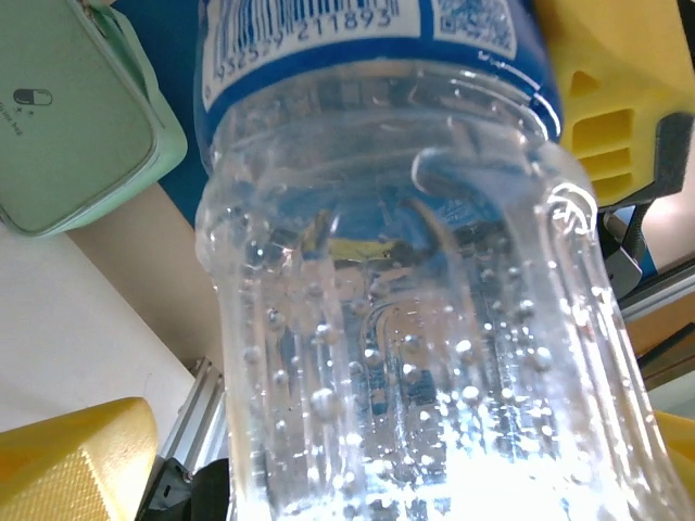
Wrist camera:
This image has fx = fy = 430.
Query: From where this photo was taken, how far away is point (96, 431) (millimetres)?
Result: 75 millimetres
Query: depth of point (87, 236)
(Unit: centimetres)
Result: 62.8 centimetres
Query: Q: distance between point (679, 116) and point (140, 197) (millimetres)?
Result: 673 millimetres
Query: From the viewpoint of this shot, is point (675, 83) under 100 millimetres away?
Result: Yes
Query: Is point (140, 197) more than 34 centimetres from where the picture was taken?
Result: Yes
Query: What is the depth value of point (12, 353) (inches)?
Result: 17.1 inches
